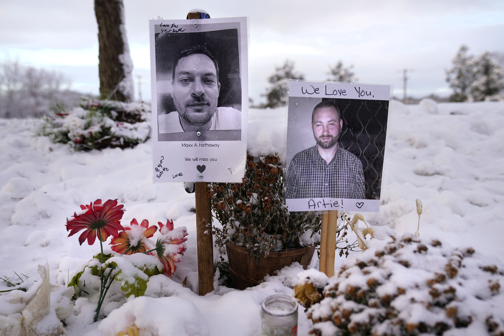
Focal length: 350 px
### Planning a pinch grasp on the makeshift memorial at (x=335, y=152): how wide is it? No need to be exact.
7 inches.

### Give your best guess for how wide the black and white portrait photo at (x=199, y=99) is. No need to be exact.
7 inches.

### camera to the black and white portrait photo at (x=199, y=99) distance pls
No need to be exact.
26 inches.

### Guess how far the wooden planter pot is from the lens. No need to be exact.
27 inches.

